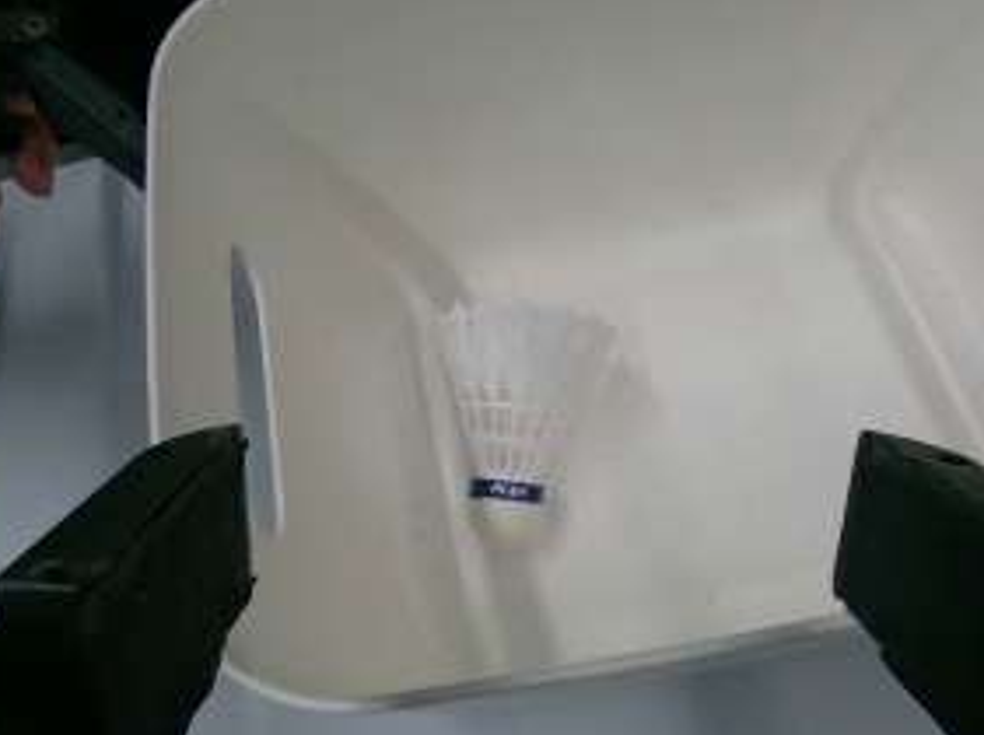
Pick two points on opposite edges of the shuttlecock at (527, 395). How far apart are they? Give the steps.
Actual size ≈ 6.6 cm
Edges: (527, 302), (527, 502)
Size in pixels = 502 - 302 = 200 px
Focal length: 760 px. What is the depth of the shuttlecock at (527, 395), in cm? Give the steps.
Distance = focal length × actual size / size in pixels = 760 × 6.6 / 200 = 25.1 cm
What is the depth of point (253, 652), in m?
0.133
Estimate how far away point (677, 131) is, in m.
0.271
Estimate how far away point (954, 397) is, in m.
0.267
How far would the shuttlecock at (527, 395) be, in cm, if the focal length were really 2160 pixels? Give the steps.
Distance = focal length × actual size / size in pixels = 2160 × 6.6 / 200 = 71.3 cm
